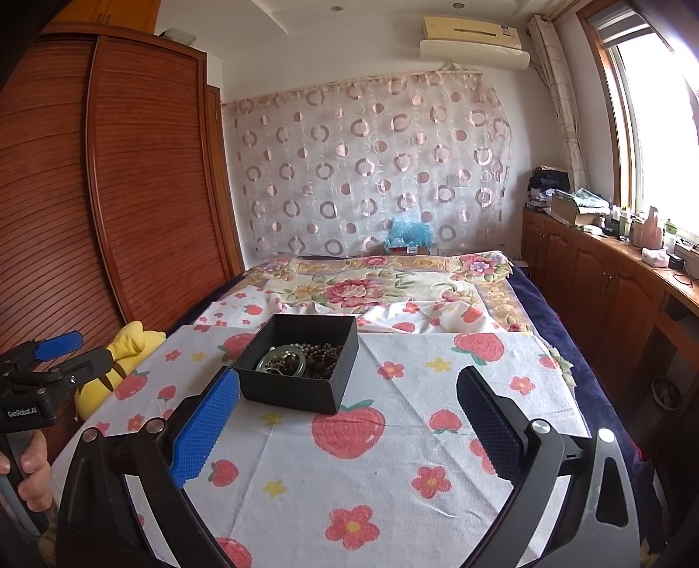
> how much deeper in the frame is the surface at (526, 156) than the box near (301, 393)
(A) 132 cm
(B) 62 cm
(A) 132 cm
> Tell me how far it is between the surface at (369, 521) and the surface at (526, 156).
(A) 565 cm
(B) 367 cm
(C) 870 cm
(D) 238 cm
(D) 238 cm
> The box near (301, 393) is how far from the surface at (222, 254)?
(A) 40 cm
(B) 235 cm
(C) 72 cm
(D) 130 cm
(D) 130 cm
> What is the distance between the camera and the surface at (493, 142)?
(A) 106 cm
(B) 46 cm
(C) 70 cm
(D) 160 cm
(D) 160 cm
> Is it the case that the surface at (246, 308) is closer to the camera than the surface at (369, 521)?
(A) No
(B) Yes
(A) No
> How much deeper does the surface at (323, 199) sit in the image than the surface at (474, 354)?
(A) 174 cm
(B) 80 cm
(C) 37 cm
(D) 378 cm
(A) 174 cm
